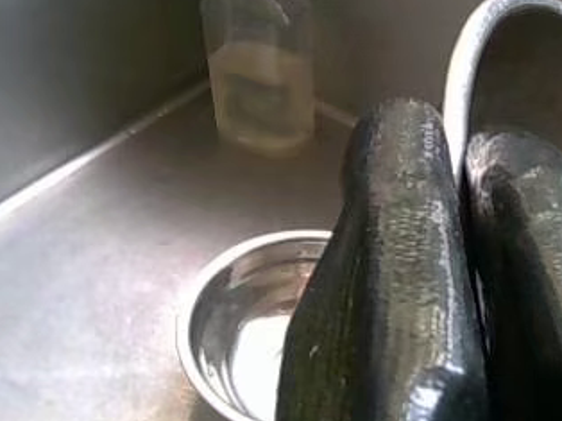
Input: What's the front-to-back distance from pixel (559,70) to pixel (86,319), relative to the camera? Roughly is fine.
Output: around 31 cm
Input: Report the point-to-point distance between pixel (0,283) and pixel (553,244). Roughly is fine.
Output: around 48 cm
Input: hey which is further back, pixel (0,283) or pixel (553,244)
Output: pixel (0,283)
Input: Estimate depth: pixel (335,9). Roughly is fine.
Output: around 55 cm
